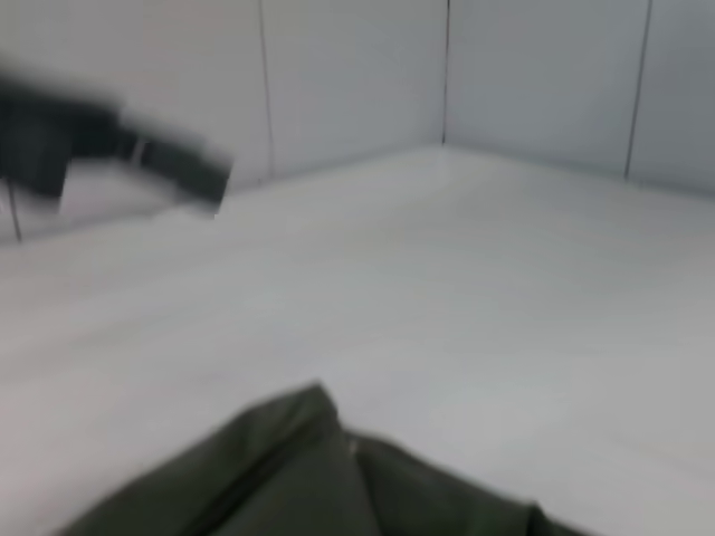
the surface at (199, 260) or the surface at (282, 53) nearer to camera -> The surface at (199, 260) is nearer.
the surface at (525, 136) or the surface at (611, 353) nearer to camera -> The surface at (611, 353) is nearer.
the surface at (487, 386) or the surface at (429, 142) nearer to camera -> The surface at (487, 386) is nearer.
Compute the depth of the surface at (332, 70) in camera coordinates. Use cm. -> That's 110.3cm.
